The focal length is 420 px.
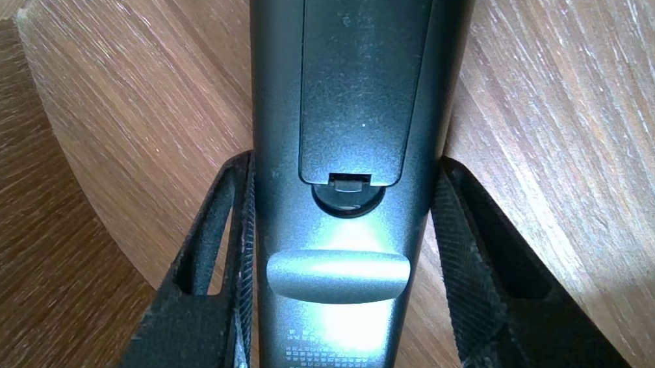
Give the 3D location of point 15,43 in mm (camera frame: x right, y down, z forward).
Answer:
(-102, -46, 127)

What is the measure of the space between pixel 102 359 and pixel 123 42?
0.114 metres

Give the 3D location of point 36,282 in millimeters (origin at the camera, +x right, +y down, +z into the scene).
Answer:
(-99, 34, 135)

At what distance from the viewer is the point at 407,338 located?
0.170m

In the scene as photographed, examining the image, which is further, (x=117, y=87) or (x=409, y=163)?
(x=117, y=87)

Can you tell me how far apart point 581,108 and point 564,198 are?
29 millimetres

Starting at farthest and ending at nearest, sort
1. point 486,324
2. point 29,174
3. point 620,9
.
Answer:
point 29,174 → point 620,9 → point 486,324

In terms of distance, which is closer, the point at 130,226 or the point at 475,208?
the point at 475,208

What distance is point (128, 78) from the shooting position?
5.15 inches

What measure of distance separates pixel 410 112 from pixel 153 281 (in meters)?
0.145

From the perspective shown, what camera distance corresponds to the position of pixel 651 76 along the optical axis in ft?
0.361

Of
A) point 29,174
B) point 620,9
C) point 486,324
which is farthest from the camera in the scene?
point 29,174

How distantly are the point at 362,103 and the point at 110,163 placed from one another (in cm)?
11.1

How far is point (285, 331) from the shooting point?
11.0 centimetres

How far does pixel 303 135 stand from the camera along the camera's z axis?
86 millimetres

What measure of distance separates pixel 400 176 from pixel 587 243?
3.29 inches

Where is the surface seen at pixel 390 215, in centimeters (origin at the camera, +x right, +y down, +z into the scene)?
(1.4, 0.7, 9.5)

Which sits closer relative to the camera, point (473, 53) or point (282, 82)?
point (282, 82)

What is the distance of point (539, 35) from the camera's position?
0.108m

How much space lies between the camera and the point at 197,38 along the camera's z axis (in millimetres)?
121

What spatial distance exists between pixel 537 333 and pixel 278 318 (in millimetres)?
65

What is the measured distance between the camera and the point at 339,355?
4.49 inches

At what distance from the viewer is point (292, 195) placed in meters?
0.093
